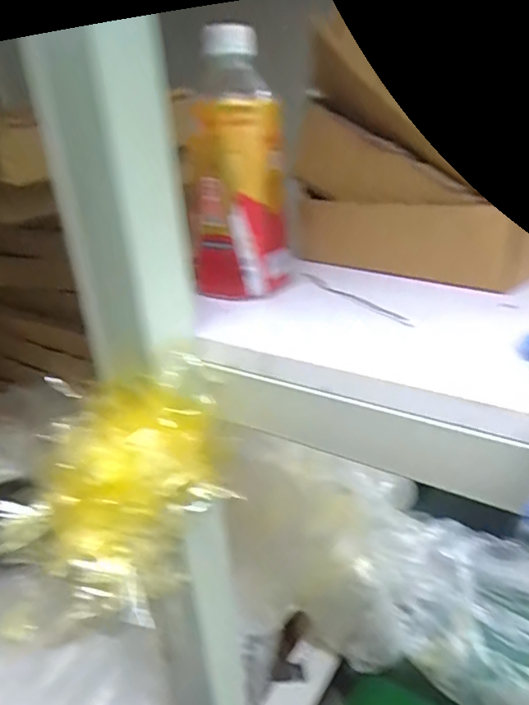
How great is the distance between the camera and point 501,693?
59.6 cm

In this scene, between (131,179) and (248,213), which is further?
(248,213)

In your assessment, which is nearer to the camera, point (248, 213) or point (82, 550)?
point (82, 550)

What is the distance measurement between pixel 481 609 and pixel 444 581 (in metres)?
0.055

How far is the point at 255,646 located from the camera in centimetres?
68.7

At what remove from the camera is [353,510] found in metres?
0.672

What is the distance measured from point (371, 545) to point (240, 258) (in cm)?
48.5

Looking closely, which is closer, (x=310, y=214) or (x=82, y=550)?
(x=82, y=550)

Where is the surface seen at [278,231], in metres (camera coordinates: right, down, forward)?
(0.011, -0.092, 0.387)

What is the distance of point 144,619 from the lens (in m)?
0.244

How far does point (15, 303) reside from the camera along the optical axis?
1063mm

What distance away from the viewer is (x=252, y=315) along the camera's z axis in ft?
1.283

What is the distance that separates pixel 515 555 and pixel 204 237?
0.618 m

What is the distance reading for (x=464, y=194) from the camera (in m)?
0.366

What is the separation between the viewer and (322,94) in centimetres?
42.8

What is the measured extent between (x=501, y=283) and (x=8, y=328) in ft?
3.458

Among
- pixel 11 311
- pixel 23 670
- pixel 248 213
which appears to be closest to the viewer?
pixel 248 213

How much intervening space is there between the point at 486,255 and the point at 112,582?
32.4 centimetres

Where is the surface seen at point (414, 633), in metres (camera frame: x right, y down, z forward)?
(0.202, 0.378, 0.682)

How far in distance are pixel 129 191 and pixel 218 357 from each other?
107mm

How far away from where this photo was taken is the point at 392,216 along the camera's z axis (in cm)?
40.9

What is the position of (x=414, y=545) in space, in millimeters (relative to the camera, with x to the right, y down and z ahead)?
(206, 265, 698)

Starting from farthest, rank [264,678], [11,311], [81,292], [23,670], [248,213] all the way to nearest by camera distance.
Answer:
[11,311]
[264,678]
[23,670]
[248,213]
[81,292]
